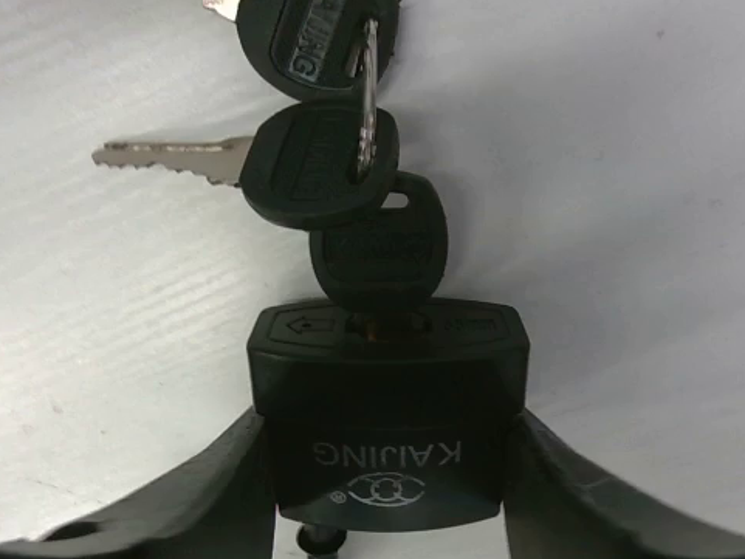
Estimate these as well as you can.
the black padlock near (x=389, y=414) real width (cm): 5.2
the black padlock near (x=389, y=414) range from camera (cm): 12.2
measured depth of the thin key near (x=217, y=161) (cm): 12.4
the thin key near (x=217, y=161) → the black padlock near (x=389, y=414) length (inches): 2.5
